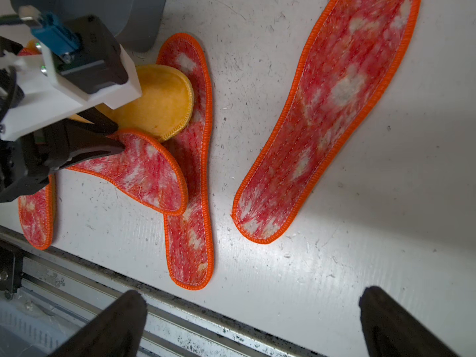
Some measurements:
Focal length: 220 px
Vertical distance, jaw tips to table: 114 mm
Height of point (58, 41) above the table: 109 mm
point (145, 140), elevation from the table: 18 mm
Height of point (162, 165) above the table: 16 mm
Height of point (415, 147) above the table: 0 mm
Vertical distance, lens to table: 204 mm
